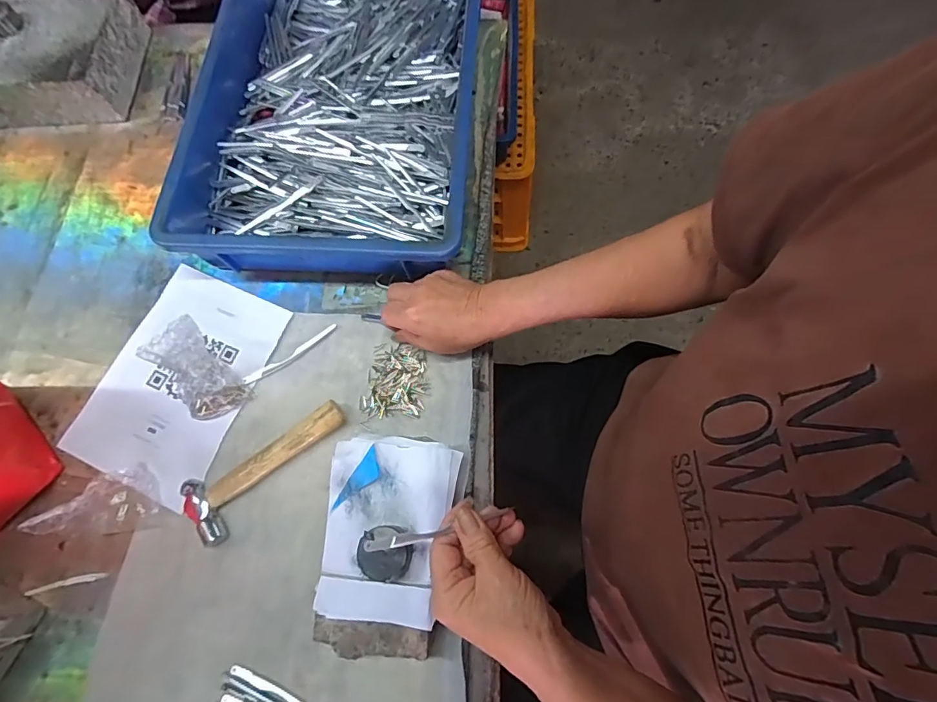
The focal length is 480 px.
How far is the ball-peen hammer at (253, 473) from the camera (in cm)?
43.8
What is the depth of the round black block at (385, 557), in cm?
36.3
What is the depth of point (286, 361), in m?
0.481
